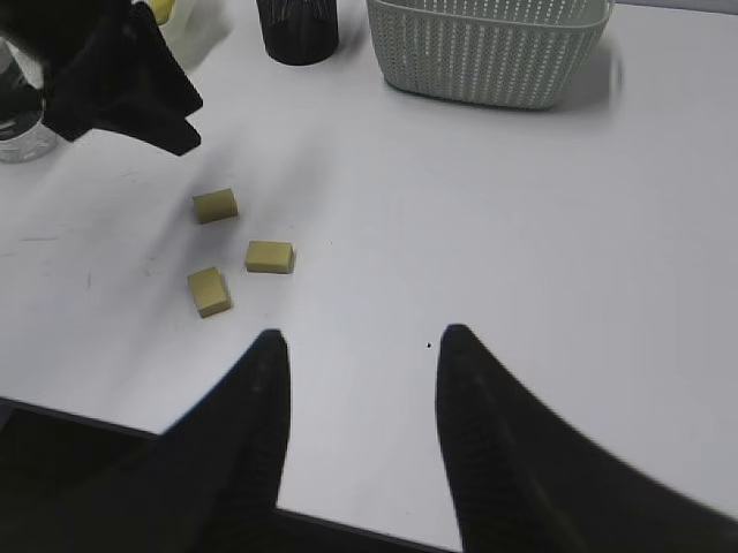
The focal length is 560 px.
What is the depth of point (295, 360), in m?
0.362
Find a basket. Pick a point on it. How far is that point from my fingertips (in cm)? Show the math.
Where the fingertips would meet: at (366, 373), depth ~ 12.1 cm
Basket: at (492, 52), depth ~ 45.5 cm
Forward = object depth - fingertip depth = 45.5 - 12.1 = 33.4 cm
Right of the fingertips ~ 9.8 cm
Down from the fingertips ~ -18.8 cm
Straight-line distance = sqrt(forward**2 + right**2 + down**2) = sqrt(33.4**2 + 9.8**2 + (-18.8)**2) = 39.6 cm
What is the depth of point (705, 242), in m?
0.408
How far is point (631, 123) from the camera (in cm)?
48.8
